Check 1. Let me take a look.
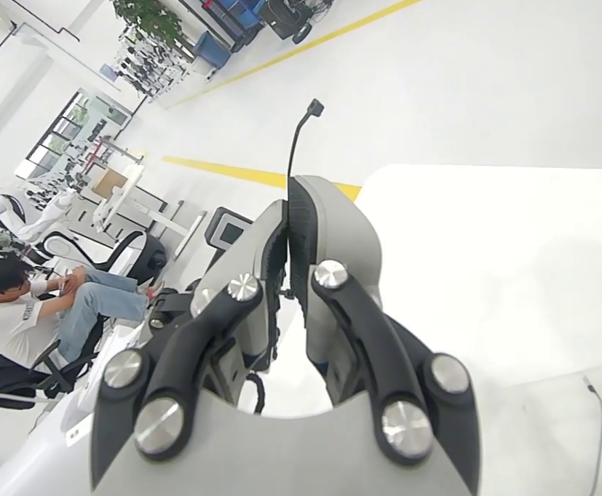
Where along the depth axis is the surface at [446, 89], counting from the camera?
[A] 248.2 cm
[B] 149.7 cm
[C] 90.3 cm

B

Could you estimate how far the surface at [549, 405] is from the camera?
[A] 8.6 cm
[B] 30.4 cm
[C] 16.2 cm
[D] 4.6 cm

B

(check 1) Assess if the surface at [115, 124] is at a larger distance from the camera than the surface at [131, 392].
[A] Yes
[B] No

A

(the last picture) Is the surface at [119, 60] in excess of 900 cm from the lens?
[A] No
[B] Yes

A

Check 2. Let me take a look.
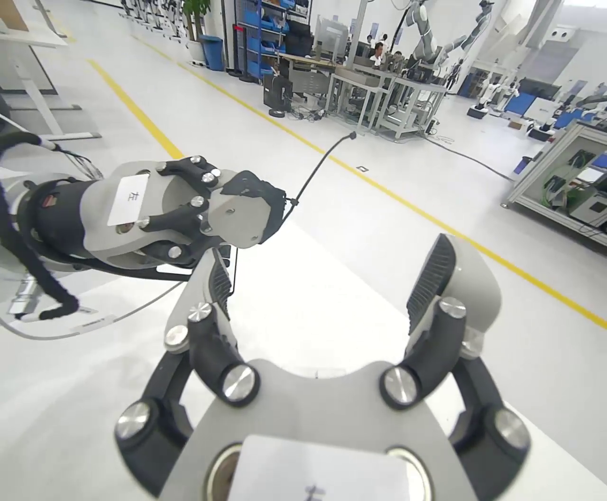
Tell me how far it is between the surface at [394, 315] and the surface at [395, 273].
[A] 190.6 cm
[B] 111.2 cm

B

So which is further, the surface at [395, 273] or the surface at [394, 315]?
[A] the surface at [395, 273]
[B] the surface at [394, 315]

A

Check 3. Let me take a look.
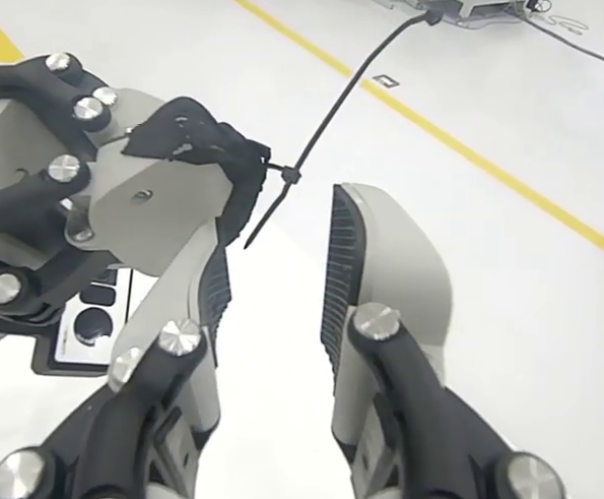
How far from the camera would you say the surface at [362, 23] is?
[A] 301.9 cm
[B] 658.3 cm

A

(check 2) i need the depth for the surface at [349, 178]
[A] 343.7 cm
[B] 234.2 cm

B

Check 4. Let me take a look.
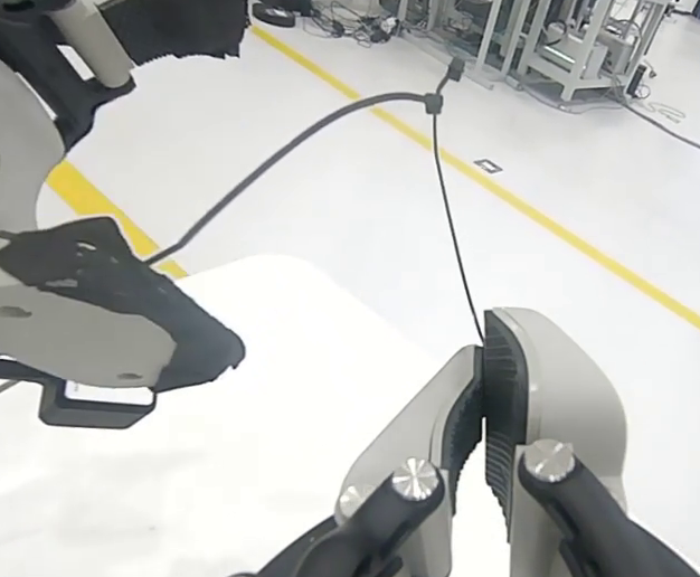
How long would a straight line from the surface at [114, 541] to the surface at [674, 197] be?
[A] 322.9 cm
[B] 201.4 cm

A

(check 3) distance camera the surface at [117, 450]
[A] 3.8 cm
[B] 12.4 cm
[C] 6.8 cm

C

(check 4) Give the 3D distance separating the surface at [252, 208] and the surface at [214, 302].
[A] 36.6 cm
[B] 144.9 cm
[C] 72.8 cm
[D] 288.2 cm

B

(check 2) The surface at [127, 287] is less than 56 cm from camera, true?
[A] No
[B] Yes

B

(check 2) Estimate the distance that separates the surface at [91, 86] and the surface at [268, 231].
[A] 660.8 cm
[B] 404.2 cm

B

